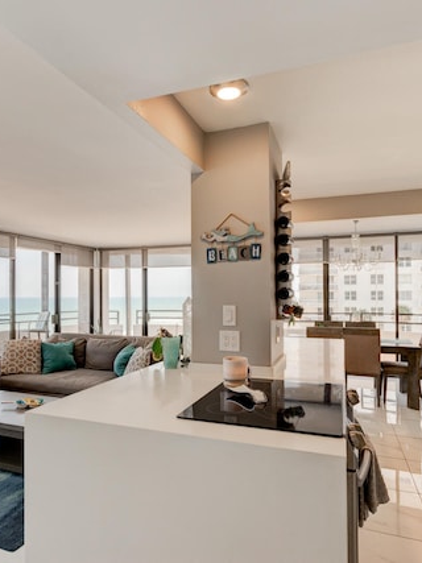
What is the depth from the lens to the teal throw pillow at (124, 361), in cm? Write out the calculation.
Edge pixels: (131, 344), (116, 376)
Actual size parallel to the image plane ≈ 42.0 cm
Size in the image = √((131 - 116)² + (376 - 344)²) = 35 px
Focal length ≈ 370 px
Depth = focal length × actual size / size in the image = 370 × 42.0 / 35 = 444.0 cm
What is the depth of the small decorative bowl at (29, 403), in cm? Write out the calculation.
Edge pixels: (15, 403), (44, 403)
Actual size parallel to the image plane ≈ 25.2 cm
Size in the image = 44 - 15 = 29 px
Depth = focal length × actual size / size in the image = 370 × 25.2 / 29 = 321.5 cm
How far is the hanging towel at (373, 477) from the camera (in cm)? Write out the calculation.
Edge pixels: (350, 422), (362, 525)
Actual size parallel to the image plane ≈ 30.8 cm
Size in the image = √((362 - 350)² + (525 - 422)²) = 104 px
Depth = focal length × actual size / size in the image = 370 × 30.8 / 104 = 109.6 cm
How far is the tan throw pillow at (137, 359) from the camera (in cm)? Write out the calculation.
Edge pixels: (138, 347), (126, 374)
Actual size parallel to the image plane ≈ 33.4 cm
Size in the image = √((138 - 126)² + (374 - 347)²) = 30 px
Depth = focal length × actual size / size in the image = 370 × 33.4 / 30 = 411.9 cm
